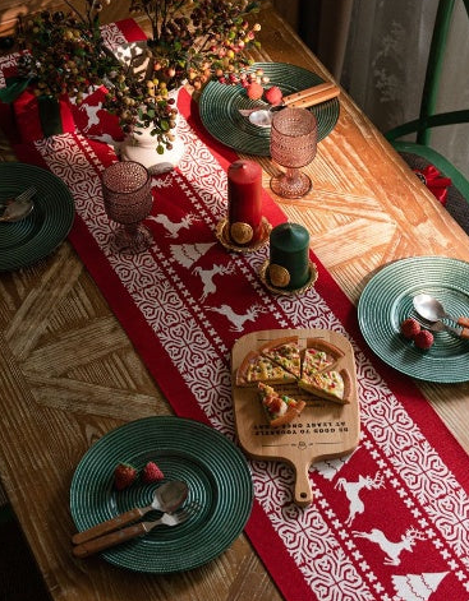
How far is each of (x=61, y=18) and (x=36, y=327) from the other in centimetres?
51

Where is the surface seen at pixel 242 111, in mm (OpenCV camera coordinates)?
(15, -362, 1970)

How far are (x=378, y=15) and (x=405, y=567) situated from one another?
6.01 ft

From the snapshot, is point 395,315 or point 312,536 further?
point 395,315

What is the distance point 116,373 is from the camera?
5.20 feet

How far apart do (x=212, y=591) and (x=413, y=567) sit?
27cm

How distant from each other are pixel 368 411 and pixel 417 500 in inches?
6.5

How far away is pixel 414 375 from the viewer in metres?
1.55

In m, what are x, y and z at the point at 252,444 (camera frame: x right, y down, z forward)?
(0.03, 0.21, 1.47)

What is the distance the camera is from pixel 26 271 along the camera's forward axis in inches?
68.4

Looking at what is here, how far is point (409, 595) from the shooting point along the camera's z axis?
52.2 inches

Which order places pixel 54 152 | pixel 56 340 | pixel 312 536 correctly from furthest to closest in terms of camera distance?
1. pixel 54 152
2. pixel 56 340
3. pixel 312 536

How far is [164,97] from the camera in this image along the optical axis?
1643mm

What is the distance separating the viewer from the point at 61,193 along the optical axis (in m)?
1.84

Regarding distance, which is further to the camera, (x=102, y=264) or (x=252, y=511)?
(x=102, y=264)

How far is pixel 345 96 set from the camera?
2029mm

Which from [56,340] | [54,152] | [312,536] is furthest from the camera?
[54,152]

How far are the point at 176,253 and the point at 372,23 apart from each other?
4.41ft

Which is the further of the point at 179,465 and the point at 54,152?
the point at 54,152

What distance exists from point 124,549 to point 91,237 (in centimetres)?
63

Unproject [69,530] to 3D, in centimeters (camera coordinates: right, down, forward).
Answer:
(-23, 32, 140)

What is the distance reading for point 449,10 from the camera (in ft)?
7.09

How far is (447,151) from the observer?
281 centimetres
